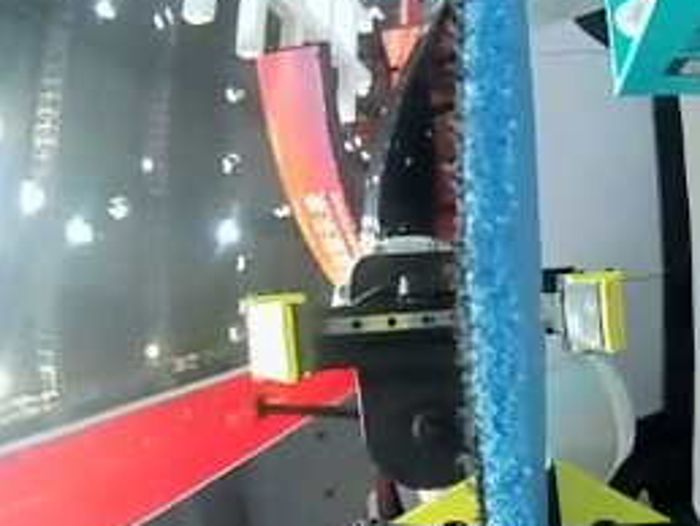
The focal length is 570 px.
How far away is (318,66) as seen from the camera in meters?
6.79

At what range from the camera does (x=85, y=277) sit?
5.26 metres

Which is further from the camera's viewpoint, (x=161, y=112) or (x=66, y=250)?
(x=161, y=112)

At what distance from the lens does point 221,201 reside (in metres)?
6.68

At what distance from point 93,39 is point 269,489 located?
5623 millimetres

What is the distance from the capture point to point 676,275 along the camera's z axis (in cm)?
221.1

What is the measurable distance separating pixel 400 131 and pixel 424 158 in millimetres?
172

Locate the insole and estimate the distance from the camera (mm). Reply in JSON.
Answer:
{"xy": [497, 174], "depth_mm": 65}

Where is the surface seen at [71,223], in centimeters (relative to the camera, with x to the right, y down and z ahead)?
(-273.9, -35.4, 510.7)

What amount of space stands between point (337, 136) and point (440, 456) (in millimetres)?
6650

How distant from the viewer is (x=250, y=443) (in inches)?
257.51

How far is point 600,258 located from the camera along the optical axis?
2320 mm

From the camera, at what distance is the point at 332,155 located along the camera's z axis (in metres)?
6.65

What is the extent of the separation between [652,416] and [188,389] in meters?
5.15

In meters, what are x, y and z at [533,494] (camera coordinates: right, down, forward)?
(0.022, 0.030, 0.067)

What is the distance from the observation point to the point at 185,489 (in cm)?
568.2

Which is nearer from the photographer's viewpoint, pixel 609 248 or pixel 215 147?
pixel 609 248

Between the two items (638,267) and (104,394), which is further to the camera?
(104,394)
